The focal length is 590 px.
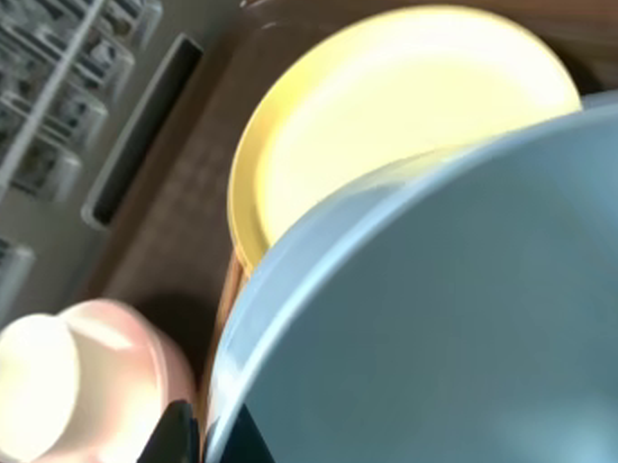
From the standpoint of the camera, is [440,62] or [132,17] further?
[132,17]

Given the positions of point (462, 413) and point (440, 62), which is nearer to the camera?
point (462, 413)

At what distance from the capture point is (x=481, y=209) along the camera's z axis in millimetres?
128

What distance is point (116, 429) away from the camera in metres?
0.304

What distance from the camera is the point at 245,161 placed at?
1.185 feet

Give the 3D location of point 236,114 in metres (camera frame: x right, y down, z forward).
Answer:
(-0.050, -0.080, 0.398)

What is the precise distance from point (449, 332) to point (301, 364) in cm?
3.7

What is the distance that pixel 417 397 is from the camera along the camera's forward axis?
144 mm

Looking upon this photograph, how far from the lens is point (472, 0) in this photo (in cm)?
35.6

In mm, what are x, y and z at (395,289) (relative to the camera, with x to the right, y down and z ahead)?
(18, 12, 131)

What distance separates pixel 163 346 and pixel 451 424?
0.688 ft

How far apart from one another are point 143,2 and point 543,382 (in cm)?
33.1

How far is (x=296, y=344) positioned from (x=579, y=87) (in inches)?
9.82

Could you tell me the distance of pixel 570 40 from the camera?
322 millimetres

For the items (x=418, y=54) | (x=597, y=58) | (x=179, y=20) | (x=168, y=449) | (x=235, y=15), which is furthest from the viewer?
(x=235, y=15)

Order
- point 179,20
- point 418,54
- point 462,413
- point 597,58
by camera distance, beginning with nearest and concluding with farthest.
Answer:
point 462,413 → point 597,58 → point 418,54 → point 179,20

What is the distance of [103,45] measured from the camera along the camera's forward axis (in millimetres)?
359

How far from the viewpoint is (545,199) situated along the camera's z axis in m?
0.128

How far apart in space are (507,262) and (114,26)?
12.24 inches

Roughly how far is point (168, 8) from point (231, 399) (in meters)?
0.364

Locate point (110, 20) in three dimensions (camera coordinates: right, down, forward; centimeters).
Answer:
(-12.6, -13.5, 35.7)

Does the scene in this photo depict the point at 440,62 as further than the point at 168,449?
Yes

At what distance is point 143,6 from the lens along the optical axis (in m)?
0.371
